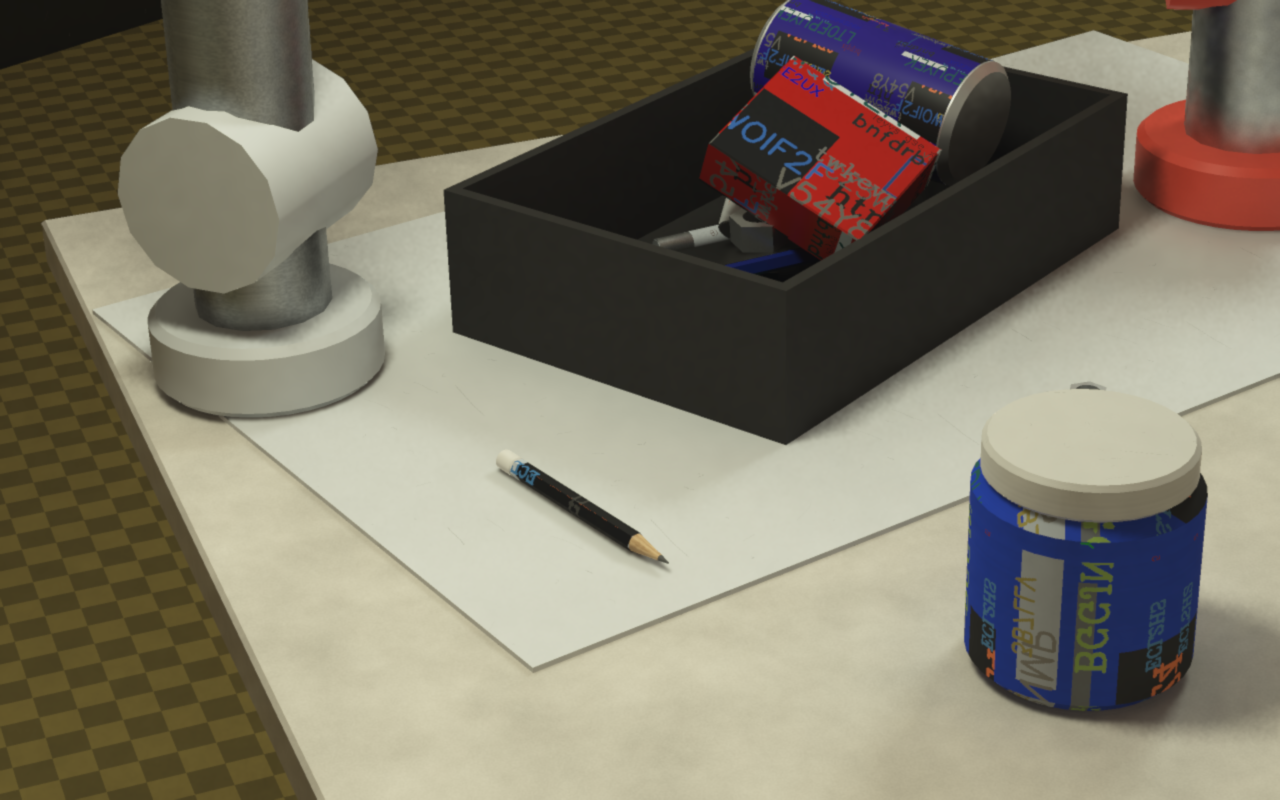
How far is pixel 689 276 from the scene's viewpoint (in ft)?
3.577

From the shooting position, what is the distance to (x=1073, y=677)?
2.931 ft

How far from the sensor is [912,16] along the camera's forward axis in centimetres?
400.0

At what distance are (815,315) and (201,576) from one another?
0.943 feet

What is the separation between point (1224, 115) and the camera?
129.1 cm

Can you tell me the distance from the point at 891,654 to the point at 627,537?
12.7cm

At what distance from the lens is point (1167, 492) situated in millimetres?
869

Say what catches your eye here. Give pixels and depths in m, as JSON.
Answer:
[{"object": "box", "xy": [817, 161], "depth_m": 1.157}, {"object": "pencil", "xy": [576, 505], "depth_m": 1.034}]

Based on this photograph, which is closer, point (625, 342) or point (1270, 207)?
point (625, 342)

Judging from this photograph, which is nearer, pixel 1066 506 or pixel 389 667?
pixel 1066 506

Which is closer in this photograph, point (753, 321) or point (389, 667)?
point (389, 667)

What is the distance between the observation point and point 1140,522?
2.855 feet

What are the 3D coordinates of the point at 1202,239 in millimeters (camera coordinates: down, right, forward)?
(-83, 293, 1283)

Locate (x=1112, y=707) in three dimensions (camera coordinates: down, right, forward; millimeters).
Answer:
(113, 173, 903)

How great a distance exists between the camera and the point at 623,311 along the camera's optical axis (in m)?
1.125

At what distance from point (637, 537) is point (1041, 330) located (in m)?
0.282

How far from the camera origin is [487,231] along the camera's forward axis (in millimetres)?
1162

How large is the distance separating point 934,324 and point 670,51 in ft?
9.046
